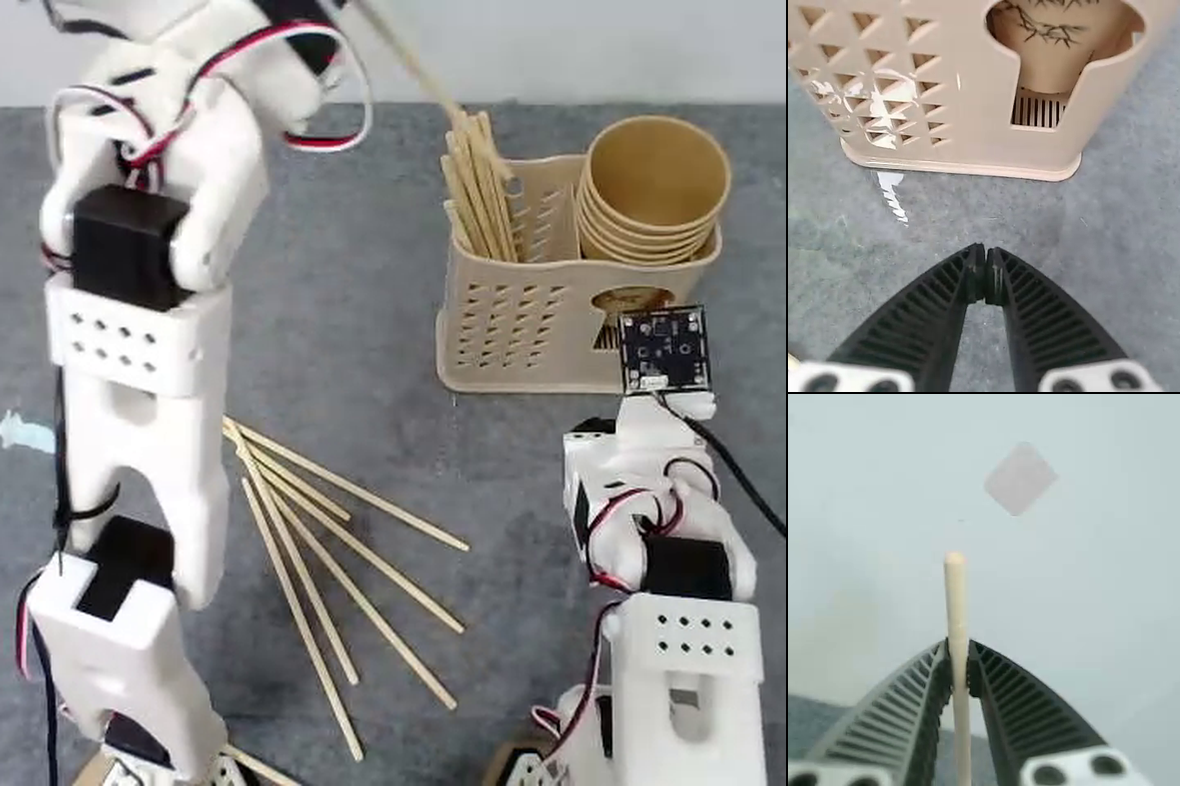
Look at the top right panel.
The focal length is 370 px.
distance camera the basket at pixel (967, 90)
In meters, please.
The depth is 0.148 meters.
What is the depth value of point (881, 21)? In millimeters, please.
About 118 millimeters.
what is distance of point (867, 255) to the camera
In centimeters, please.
It's roughly 20.9 centimeters from the lens.
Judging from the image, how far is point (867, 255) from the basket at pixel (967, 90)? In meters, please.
Straight line: 0.112 meters.
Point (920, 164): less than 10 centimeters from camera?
no
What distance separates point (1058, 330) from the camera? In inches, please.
The depth is 3.5 inches.
